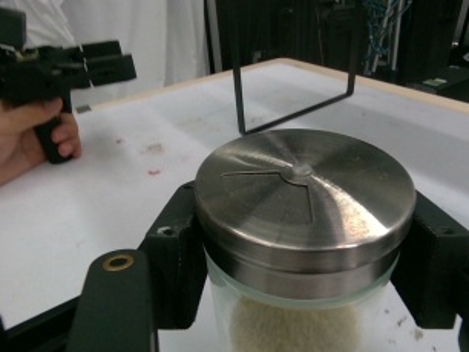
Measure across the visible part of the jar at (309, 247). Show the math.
Actual size ≈ 4.3 cm
Endpoints: (206, 247), (397, 247)
Size in pixels = 397 - 206 = 191 px
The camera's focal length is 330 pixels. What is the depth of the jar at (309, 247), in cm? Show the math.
Depth = focal length × actual size / size in pixels = 330 × 4.3 / 191 = 7.4 cm
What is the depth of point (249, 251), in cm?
6.8
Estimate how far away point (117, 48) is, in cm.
37.8
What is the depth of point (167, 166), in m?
0.343
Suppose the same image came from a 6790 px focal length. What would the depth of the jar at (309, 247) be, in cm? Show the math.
Depth = focal length × actual size / size in pixels = 6790 × 4.3 / 191 = 152.9 cm
